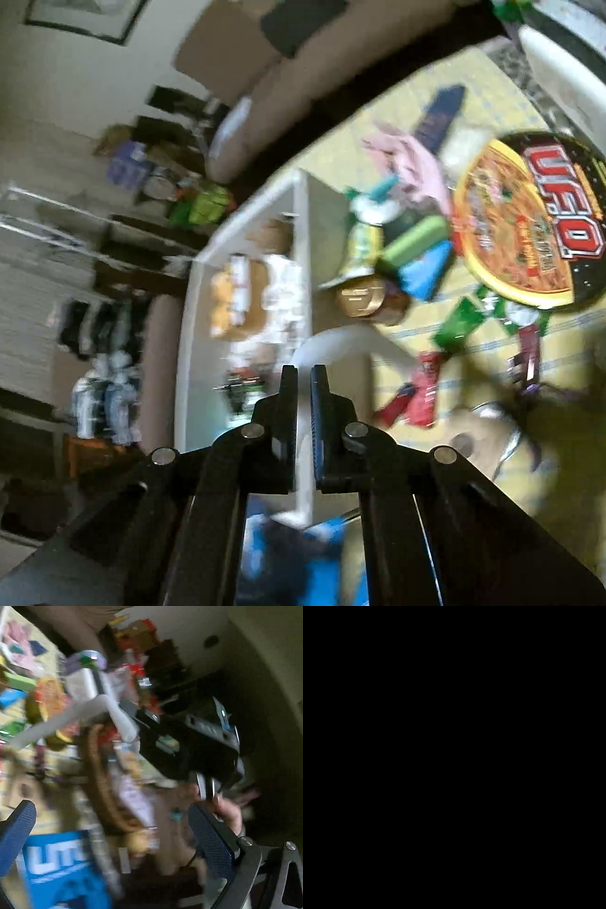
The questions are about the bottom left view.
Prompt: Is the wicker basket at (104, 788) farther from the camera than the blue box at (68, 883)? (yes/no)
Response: Yes.

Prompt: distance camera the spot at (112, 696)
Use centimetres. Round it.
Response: It's 52 cm away.

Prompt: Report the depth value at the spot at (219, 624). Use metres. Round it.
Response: Maybe 2.27 m.

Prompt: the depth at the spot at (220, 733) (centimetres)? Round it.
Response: Roughly 19 cm.

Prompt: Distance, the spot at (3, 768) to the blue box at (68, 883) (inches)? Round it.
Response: I get 8 in.

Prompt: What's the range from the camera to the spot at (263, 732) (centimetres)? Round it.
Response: Somewhere near 309 cm.

